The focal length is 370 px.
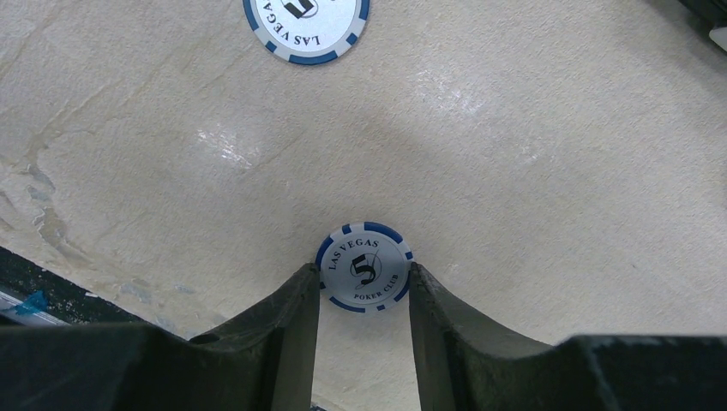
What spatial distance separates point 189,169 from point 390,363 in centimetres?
11.8

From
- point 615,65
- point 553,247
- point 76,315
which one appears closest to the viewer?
point 615,65

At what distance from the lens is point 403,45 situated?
12.3 cm

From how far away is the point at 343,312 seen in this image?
15.9cm

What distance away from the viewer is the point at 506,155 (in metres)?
0.136

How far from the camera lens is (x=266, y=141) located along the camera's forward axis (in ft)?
0.439

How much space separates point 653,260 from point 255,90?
0.169 m

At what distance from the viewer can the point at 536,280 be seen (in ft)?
0.505

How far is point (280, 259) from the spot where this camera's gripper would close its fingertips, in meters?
0.035

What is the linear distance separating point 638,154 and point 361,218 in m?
0.106

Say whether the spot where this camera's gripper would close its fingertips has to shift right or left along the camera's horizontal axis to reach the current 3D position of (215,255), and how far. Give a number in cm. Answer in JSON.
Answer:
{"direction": "left", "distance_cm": 6.0}

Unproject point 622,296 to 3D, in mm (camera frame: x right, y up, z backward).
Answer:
(108, -37, -157)

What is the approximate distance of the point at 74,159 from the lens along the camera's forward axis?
136 millimetres

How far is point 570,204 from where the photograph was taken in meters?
0.143

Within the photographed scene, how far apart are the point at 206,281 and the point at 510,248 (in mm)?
125

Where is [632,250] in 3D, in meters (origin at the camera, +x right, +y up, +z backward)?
(0.106, -0.016, -0.150)

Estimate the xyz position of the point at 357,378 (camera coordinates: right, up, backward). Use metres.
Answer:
(-0.006, -0.078, -0.172)

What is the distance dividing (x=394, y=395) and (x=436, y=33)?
15.5cm

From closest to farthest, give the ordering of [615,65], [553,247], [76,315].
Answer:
1. [615,65]
2. [553,247]
3. [76,315]

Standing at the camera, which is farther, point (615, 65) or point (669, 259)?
point (669, 259)

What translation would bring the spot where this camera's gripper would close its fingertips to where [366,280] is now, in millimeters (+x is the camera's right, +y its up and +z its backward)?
(0, -2, -1)

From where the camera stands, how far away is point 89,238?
0.481ft

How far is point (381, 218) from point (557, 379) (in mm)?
109

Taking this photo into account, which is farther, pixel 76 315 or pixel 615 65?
pixel 76 315

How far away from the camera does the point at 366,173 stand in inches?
5.43

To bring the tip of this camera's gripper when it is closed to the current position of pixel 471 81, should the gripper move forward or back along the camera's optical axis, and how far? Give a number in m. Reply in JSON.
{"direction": "back", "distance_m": 0.021}
